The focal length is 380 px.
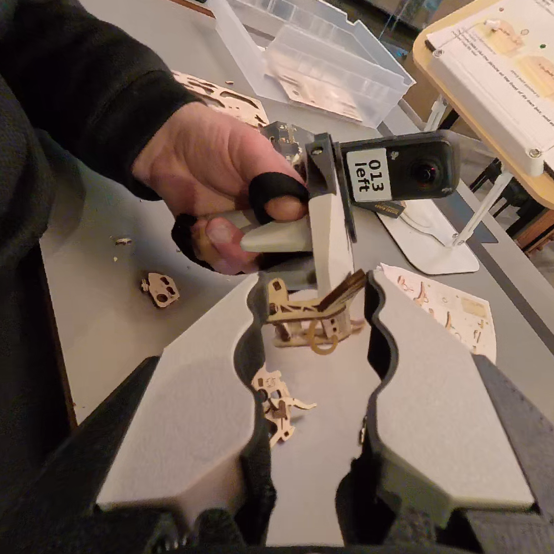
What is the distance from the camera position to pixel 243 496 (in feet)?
0.237

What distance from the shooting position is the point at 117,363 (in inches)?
10.00

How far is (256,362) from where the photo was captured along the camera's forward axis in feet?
0.344

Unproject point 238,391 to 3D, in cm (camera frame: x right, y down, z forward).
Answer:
(-0.8, 2.5, 8.2)

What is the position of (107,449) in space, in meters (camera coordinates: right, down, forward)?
(-0.030, 0.032, 0.071)

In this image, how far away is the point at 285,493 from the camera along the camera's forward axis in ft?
0.778

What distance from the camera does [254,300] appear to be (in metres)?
0.120

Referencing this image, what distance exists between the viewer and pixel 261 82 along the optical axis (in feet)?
1.948

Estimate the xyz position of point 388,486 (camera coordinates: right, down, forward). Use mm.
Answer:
(21, 40, 67)

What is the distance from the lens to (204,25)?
0.694 metres

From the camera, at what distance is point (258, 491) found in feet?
0.742

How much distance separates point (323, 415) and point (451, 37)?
0.510 metres

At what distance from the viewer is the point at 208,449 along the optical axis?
6.9cm
